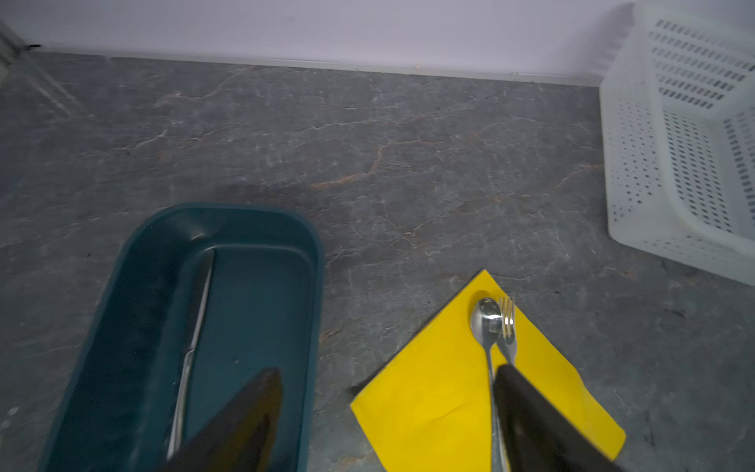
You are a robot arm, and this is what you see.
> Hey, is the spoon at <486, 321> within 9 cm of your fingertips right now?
no
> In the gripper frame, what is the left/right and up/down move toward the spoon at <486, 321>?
10.9 cm right and 11.0 cm down
